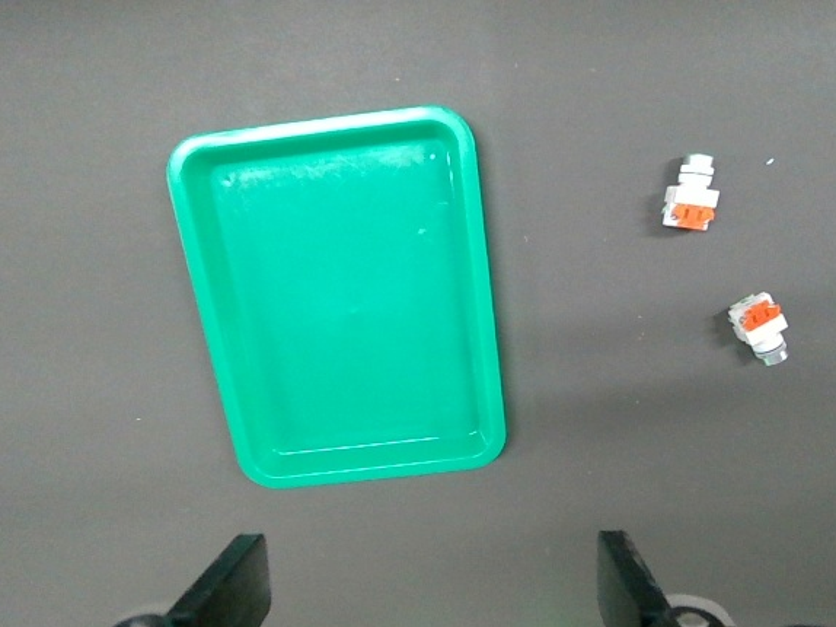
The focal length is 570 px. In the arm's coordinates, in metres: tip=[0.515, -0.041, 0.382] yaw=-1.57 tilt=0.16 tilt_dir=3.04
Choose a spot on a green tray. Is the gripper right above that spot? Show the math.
Green tray: at (342, 290)
Spot straight below the gripper: (465, 322)
Error right in the image ≈ -0.114 m
Error up in the image ≈ 0.032 m
Image right, in the arm's axes = (cos(yaw), sin(yaw)) = (cos(-1.57), sin(-1.57)) = (0.001, -1.000)
Image up, in the arm's axes = (-sin(yaw), cos(yaw)) = (1.000, 0.001)
Move = error right × image right + error up × image up = -0.114 × (0.001, -1.000) + 0.032 × (1.000, 0.001) = (0.032, 0.114) m
Target = tip + move = (0.515, -0.041) + (0.032, 0.114) = (0.547, 0.073) m
Length of the move = √(0.032² + 0.114²) = 0.118 m
Lined up (within 0.02 m)? 0.118 ≥ 0.02, so no
